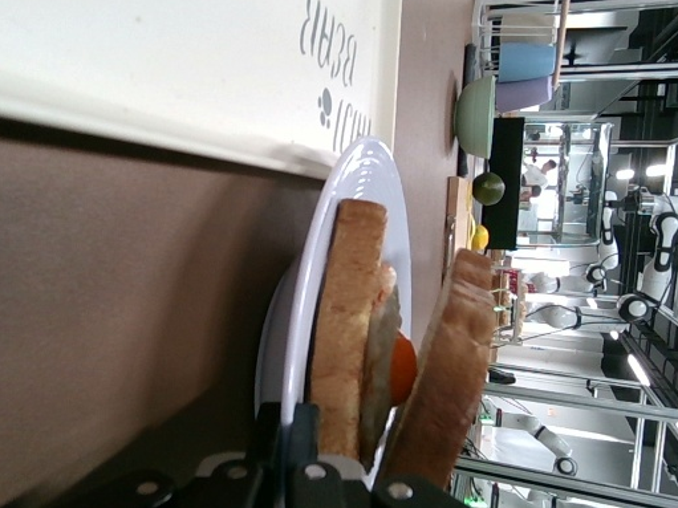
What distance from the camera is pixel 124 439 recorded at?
132mm

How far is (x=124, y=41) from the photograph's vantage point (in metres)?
0.122

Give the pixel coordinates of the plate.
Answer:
(336, 211)

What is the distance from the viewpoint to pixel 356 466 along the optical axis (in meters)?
0.131

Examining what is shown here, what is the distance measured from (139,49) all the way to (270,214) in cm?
8.9

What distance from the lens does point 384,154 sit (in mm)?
240

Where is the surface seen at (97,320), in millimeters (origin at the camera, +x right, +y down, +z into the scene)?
(-58, 16, 121)

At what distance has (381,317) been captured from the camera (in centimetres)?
20.6

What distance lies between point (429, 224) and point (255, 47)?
47.5 cm

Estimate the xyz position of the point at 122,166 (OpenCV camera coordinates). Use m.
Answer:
(-0.054, -0.022, 0.125)

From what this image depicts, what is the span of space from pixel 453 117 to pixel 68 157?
759mm

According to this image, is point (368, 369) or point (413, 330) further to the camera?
point (413, 330)

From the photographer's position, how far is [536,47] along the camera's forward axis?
104.2 centimetres

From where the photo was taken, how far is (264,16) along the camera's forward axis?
0.189 m

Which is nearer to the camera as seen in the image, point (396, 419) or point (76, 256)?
point (76, 256)

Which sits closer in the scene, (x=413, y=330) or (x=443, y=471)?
(x=443, y=471)

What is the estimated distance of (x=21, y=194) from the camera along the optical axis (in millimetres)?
99

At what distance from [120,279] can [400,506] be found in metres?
0.084
